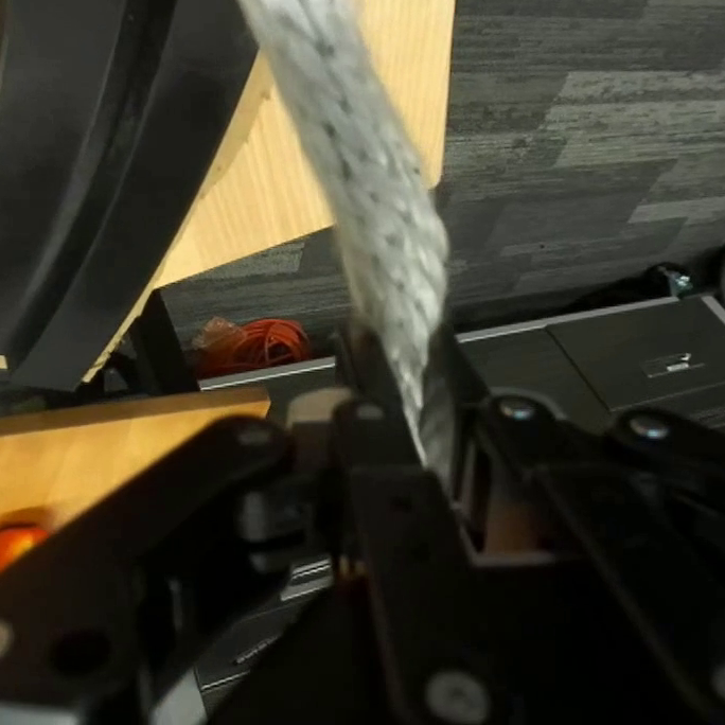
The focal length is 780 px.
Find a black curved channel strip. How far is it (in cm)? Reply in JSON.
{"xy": [187, 85], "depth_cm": 20.5}
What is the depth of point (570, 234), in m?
1.98
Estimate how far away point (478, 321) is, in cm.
213.8
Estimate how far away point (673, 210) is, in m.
2.06
